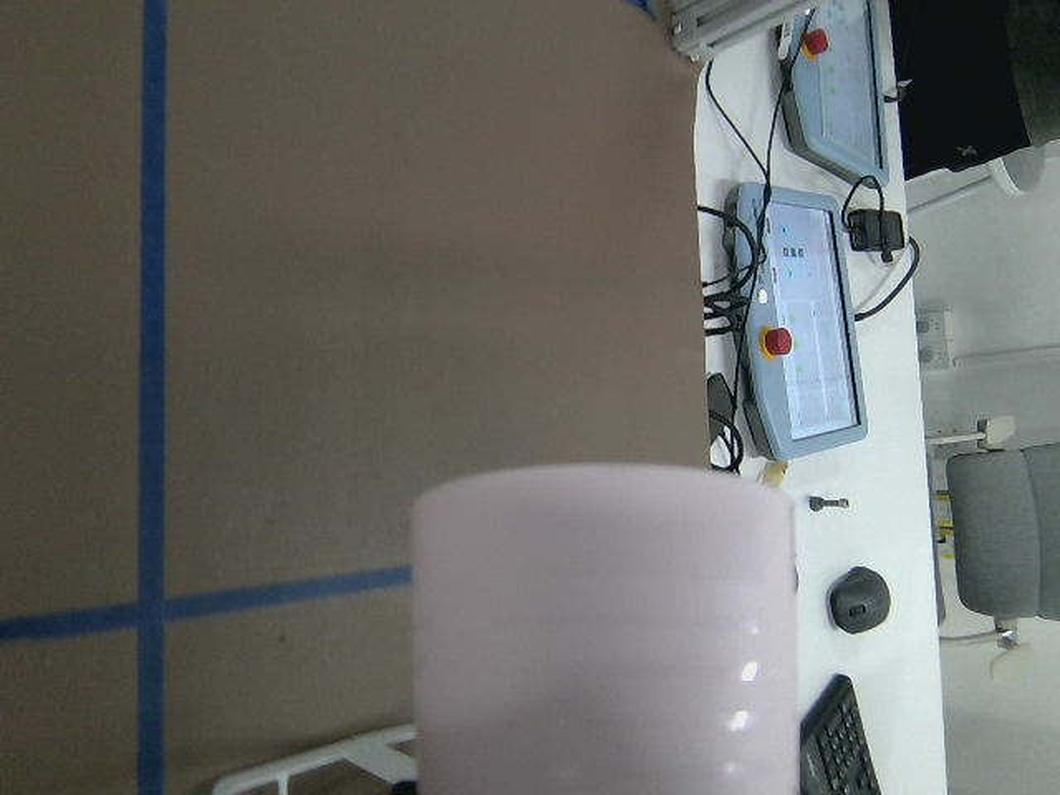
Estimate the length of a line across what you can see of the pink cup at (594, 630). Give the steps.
True span ≈ 6.4 cm
Opposite edges: (414, 630), (795, 630)
Apparent span = 795 − 414 = 381 px
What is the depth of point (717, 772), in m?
0.109
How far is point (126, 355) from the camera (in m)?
0.312
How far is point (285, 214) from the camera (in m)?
0.355
